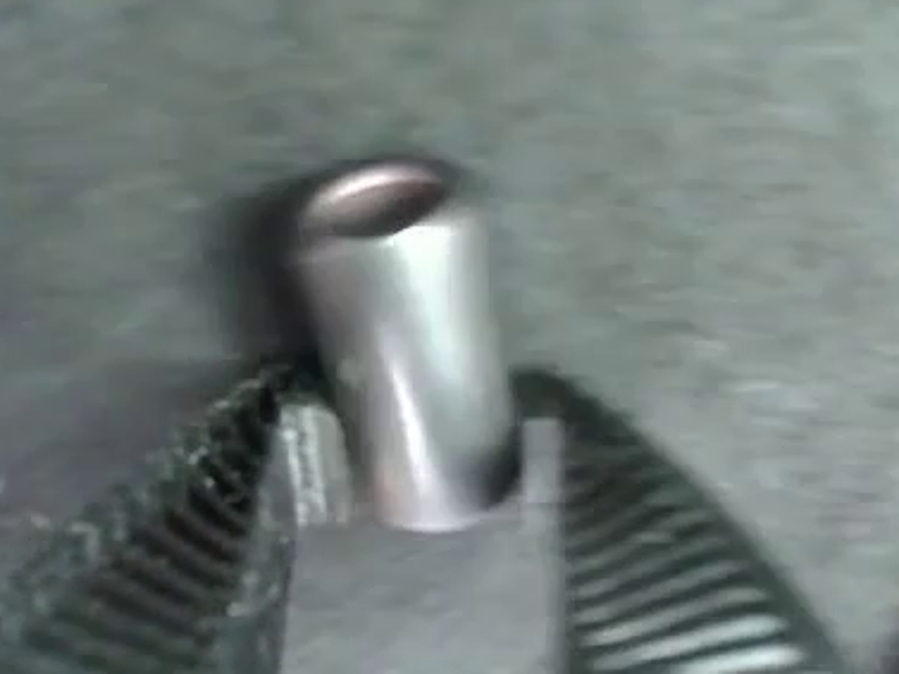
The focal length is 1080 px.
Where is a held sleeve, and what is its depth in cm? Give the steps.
Location: (401, 334)
Edges: (372, 162), (437, 530)
Apparent size = sqrt((437 - 372)**2 + (530 - 162)**2) = 374 px
Real size ~ 4.1 cm
Distance from the camera = focal length * real size / apparent size = 1080 * 4.1 / 374 = 11.8 cm
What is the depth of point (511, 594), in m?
0.147
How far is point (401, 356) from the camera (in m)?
0.110
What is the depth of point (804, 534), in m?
0.142
